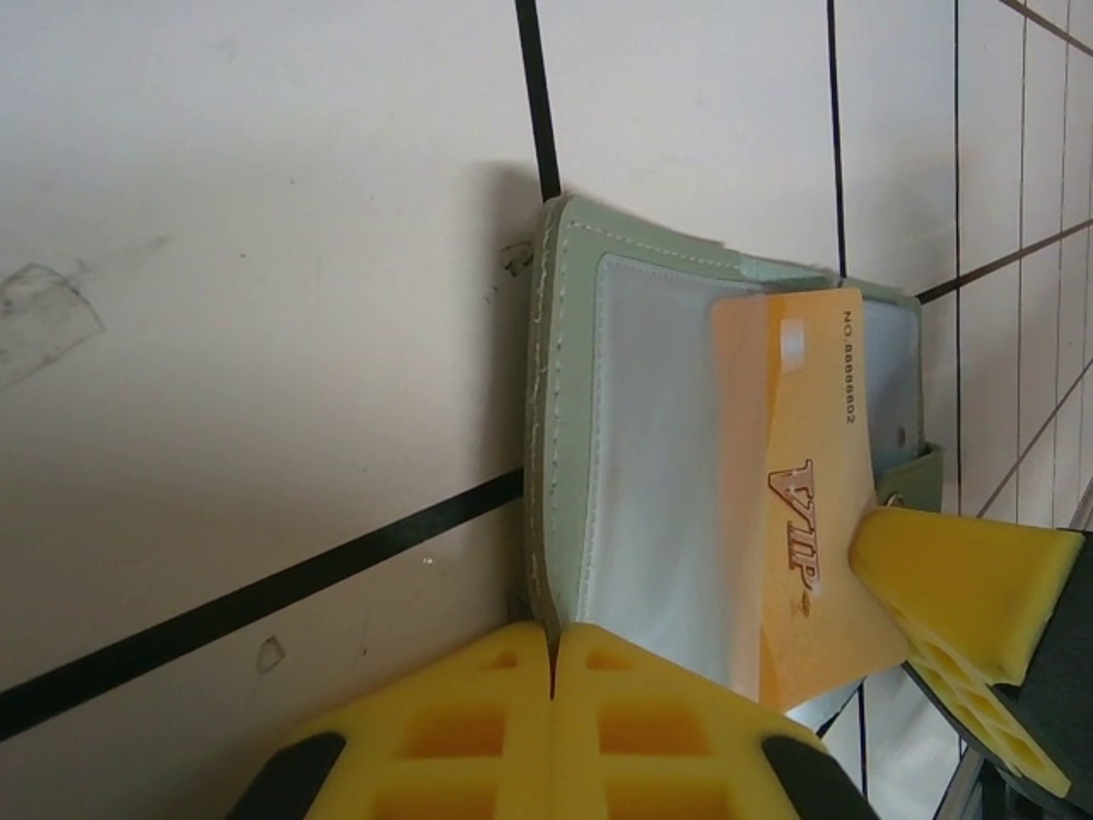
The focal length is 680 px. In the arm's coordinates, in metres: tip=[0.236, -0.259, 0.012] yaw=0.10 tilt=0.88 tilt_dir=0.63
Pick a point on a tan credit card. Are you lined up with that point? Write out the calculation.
Tan credit card: at (825, 632)
Where the gripper would land if lowered vertically: (528, 649)
Offset right in the picture ≈ 0.078 m
Offset up in the picture ≈ -0.016 m, ignoring height (the point only appears above the landing spot because of the viewpoint)
Picture right, in the arm's axes = (cos(yaw), sin(yaw)) = (cos(0.10), sin(0.10)) = (0.995, 0.100)
Picture up, in the arm's axes = (-sin(yaw), cos(yaw)) = (-0.100, 0.995)
Move = offset right × picture right + offset up × picture up = 0.078 × (0.995, 0.100) + (-0.016) × (-0.100, 0.995) = (0.079, -0.008) m
Target = tip + move = (0.236, -0.259) + (0.079, -0.008) = (0.315, -0.267) m
Distance to move = √(0.079² + (-0.008)²) = 0.079 m
Lined up (within 0.02 m)? 0.079 ≥ 0.02, so no
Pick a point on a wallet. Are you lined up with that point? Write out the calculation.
Wallet: at (624, 513)
Where the gripper would land if lowered vertically: (528, 649)
Offset right in the picture ≈ 0.013 m
Offset up in the picture ≈ 0.020 m
Picture right, in the arm's axes = (cos(yaw), sin(yaw)) = (cos(0.10), sin(0.10)) = (0.995, 0.100)
Picture up, in the arm's axes = (-sin(yaw), cos(yaw)) = (-0.100, 0.995)
Move = offset right × picture right + offset up × picture up = 0.013 × (0.995, 0.100) + 0.020 × (-0.100, 0.995) = (0.011, 0.021) m
Target = tip + move = (0.236, -0.259) + (0.011, 0.021) = (0.247, -0.238) m
Distance to move = √(0.011² + 0.021²) = 0.024 m
Lined up (within 0.02 m)? 0.024 ≥ 0.02, so no
